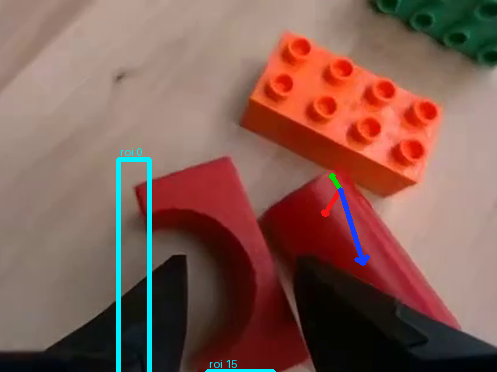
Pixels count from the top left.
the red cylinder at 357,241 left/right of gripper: Right
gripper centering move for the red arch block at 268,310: 0.008 m right and 0.005 m down
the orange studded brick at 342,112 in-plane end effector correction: 0.037 m right and 0.042 m up
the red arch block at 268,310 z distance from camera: 0.103 m
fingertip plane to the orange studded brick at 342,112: 0.037 m
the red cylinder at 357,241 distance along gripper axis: 0.005 m
